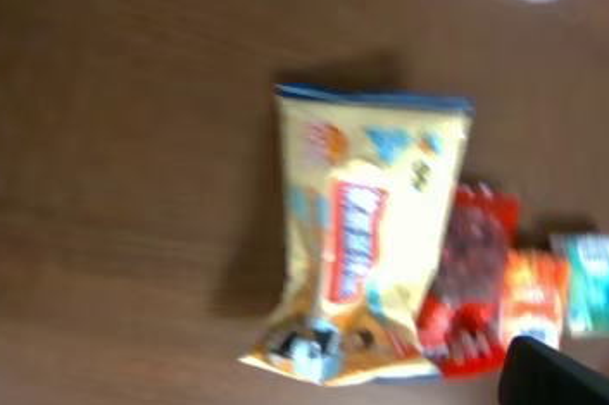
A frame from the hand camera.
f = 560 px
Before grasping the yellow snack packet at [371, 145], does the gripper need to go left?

No.

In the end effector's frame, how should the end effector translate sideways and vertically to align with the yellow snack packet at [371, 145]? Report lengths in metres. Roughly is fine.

0.10 metres right, 0.09 metres down.

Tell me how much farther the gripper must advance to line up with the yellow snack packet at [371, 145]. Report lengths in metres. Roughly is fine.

0.30 metres.

